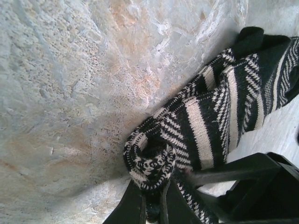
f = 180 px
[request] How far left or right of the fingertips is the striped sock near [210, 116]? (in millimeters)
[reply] 37 mm right
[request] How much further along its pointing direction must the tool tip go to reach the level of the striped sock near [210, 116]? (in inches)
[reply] roughly 1.3 in
